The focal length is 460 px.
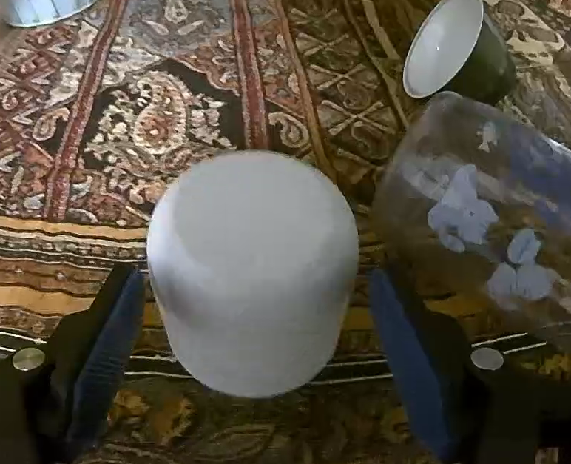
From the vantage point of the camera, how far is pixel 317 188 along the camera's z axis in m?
0.125

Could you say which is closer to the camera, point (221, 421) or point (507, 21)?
point (221, 421)

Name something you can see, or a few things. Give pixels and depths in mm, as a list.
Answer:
- rug (187,96): 256 mm
- white cup (251,270): 112 mm

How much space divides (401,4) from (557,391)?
0.351 m

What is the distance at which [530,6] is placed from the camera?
0.367 m

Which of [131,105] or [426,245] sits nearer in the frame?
[426,245]

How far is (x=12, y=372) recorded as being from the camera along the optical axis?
0.071m

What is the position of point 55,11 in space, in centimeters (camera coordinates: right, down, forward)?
(-18.8, -17.4, 30.4)

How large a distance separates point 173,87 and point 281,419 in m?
0.198

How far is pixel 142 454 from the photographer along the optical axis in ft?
0.460

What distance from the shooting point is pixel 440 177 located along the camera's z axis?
5.62 inches

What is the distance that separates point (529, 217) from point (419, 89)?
0.489 ft

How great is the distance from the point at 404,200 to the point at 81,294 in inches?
5.22

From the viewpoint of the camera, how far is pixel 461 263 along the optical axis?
0.147 meters

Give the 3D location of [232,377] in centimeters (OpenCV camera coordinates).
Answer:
(-1.6, 4.8, 14.3)

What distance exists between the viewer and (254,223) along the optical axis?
4.69 inches

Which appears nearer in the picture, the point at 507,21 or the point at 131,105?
the point at 131,105

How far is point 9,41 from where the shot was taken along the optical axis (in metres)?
0.295
